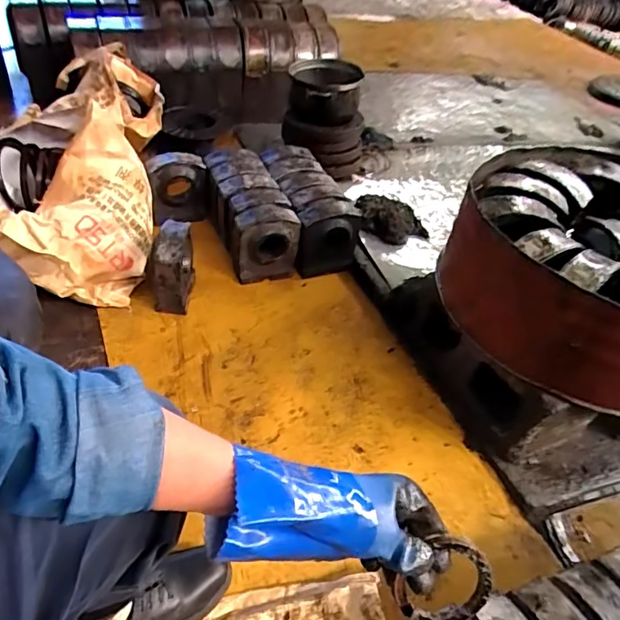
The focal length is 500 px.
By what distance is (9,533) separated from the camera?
1.149 feet

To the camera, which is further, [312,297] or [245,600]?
[312,297]

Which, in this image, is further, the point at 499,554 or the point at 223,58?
the point at 223,58

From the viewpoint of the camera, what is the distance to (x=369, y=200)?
142.0cm

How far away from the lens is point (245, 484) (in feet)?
1.129

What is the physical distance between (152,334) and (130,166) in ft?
1.292

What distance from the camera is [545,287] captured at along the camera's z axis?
2.590 ft

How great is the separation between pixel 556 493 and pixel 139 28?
6.555ft

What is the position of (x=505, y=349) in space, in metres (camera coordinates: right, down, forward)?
(0.328, 0.071, 0.871)

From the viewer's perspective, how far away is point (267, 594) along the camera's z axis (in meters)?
0.711

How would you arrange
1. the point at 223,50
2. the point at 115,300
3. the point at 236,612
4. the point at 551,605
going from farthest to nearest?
the point at 223,50 → the point at 115,300 → the point at 236,612 → the point at 551,605

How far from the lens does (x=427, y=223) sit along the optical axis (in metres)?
1.479

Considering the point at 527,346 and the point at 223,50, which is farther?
the point at 223,50

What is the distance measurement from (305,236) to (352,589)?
30.90 inches

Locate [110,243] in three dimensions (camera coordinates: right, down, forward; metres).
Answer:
(-0.455, -0.148, 1.119)

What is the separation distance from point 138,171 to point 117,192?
0.080 m

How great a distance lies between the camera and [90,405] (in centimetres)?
32.4

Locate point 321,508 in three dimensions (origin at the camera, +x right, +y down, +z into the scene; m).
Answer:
(0.008, 0.148, 0.357)

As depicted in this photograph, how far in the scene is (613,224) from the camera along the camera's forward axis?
887 mm

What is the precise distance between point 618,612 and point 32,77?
2.339 meters

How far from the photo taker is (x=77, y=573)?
375 millimetres

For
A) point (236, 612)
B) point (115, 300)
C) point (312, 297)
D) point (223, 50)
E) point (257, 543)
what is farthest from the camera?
point (223, 50)

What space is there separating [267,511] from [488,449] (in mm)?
724
